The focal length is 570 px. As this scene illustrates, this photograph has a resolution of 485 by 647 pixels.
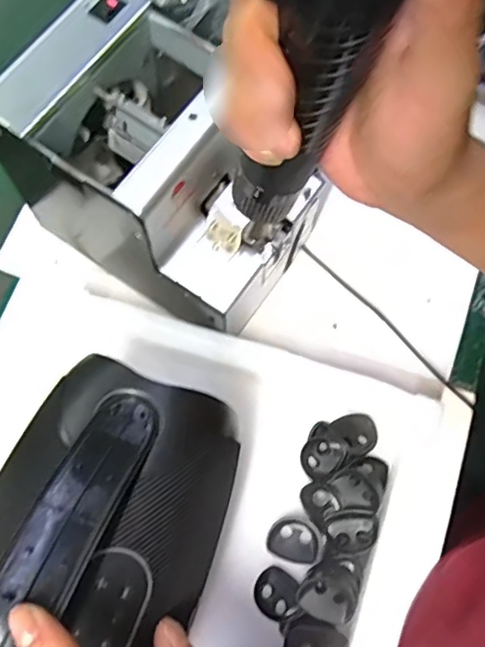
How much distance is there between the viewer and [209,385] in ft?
1.37

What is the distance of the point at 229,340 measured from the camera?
1.328 ft

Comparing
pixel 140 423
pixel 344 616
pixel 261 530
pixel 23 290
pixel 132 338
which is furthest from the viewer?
pixel 23 290

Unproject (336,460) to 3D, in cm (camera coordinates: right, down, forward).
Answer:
(6.4, 9.3, 38.0)

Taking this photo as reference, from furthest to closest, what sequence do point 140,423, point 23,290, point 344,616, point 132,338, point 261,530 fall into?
1. point 23,290
2. point 132,338
3. point 261,530
4. point 344,616
5. point 140,423

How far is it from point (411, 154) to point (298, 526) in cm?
25.9

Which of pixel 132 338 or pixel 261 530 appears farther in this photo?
pixel 132 338

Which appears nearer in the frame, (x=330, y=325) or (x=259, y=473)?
(x=259, y=473)

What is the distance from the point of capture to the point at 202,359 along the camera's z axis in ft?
1.35

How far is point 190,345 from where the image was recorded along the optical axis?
16.06 inches

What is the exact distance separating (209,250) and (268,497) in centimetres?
17.5

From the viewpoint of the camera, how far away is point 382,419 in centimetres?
40.0

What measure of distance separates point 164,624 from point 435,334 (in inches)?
11.94

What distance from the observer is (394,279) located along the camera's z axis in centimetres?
46.9

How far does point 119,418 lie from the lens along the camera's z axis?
29.4 centimetres

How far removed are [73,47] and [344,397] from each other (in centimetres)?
28.1

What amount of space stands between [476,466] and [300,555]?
26.9cm

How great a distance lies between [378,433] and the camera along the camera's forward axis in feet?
1.31

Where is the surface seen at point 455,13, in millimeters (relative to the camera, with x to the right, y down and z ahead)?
(60, -87, 167)

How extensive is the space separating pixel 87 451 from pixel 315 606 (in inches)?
7.13

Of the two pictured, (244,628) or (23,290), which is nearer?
(244,628)

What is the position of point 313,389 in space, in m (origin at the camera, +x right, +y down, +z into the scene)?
(0.051, 0.048, 0.406)

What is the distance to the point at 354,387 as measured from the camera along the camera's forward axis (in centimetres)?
40.1
